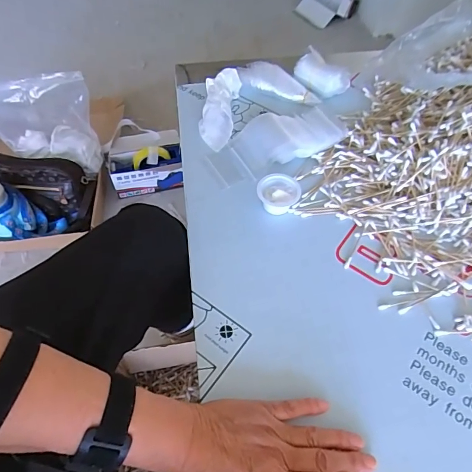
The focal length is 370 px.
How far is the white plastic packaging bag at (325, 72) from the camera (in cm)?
61.1
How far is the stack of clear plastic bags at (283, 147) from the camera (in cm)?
53.6
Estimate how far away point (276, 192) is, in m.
0.471
